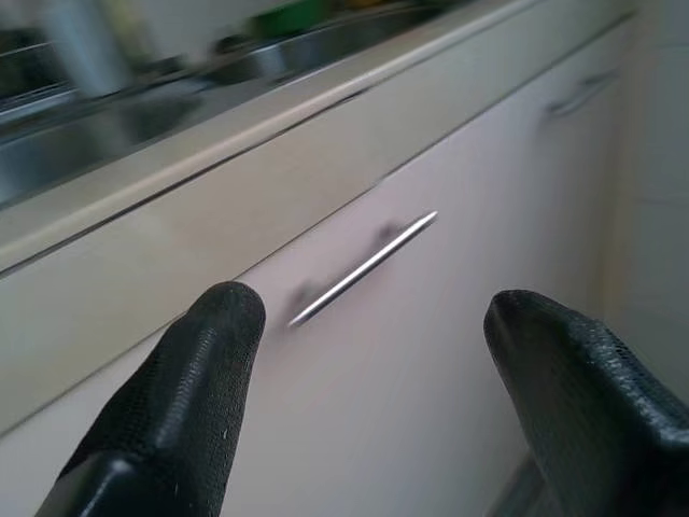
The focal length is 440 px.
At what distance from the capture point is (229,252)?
0.927 feet

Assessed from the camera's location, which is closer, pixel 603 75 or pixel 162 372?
pixel 162 372

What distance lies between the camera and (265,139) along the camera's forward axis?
0.279 m

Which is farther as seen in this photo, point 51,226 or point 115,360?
point 115,360

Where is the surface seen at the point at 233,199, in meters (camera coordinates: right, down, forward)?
(-0.072, -0.037, 0.273)

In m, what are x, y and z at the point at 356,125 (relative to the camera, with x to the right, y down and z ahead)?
(0.007, -0.099, 0.325)

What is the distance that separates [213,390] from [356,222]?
0.295 meters

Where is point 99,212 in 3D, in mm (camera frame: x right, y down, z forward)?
(-132, -25, 230)

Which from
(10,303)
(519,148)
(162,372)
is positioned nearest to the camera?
(162,372)

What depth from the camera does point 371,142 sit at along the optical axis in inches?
13.42

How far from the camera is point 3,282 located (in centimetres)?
20.7

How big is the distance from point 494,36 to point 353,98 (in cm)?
19.0

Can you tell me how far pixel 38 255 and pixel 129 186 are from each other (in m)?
0.057

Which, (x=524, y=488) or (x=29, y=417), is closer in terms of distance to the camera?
(x=29, y=417)

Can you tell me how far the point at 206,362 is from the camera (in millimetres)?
68

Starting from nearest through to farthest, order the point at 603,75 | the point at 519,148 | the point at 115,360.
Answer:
the point at 115,360, the point at 519,148, the point at 603,75

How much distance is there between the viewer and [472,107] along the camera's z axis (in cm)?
42.0

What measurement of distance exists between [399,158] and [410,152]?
0.58 inches

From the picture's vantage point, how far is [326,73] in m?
0.371

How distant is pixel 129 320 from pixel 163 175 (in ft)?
0.283

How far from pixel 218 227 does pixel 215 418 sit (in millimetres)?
216

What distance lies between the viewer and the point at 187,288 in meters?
0.271

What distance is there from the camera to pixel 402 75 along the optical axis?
342mm
